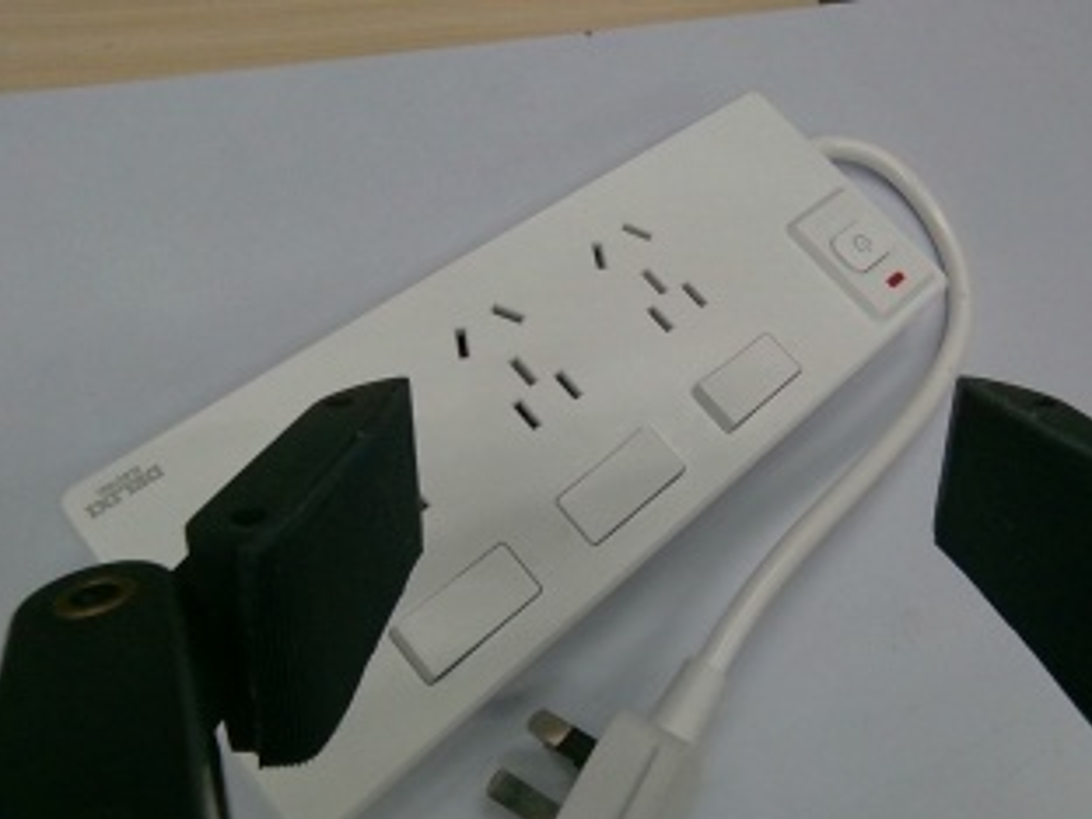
- Need to know how long the switch at (467, 610) is before moving on. Answer in cm.
= 2.9
- How much is the width of the switch at (467, 610)? Answer in cm.
= 1.3
- Which one is more distant from the lens: the power strip or the switch at (467, 610)?
= power strip
- How far is the power strip at (631, 341) away from the switch at (467, 610)? Answer in cm.
= 7.5
